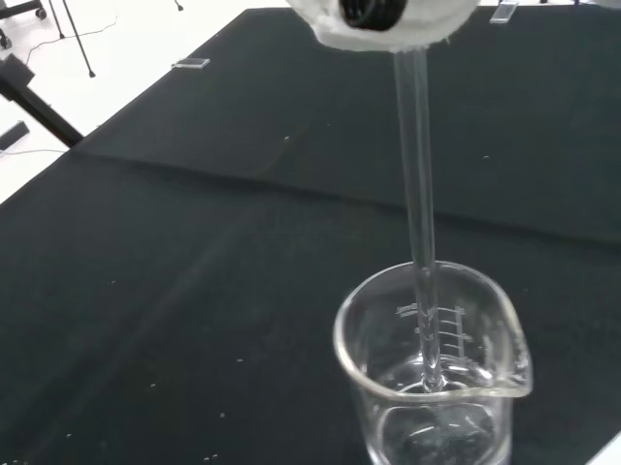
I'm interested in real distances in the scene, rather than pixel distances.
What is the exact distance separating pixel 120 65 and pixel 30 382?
258.4 cm

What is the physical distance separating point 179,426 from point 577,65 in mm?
438

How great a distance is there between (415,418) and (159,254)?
0.894ft

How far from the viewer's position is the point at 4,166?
2173 mm

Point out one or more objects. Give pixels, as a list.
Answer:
- small clear beaker [437,431]
- thin glass rod [416,203]

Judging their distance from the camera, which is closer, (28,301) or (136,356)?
(136,356)

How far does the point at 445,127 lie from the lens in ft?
1.611

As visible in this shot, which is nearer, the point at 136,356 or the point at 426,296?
the point at 426,296

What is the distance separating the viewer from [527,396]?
0.299 m

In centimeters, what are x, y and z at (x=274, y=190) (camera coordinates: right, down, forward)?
(-3.2, -3.5, 47.5)

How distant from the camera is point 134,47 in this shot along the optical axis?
2835 millimetres

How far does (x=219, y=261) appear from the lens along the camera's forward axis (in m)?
0.423

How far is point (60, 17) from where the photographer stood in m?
3.376

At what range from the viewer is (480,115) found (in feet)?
1.616

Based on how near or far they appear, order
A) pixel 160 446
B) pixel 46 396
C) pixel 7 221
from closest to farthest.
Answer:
pixel 160 446
pixel 46 396
pixel 7 221

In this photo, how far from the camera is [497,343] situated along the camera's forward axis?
0.232 m

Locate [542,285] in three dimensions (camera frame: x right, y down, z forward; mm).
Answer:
(134, 30, 348)

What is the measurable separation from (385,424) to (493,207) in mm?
219
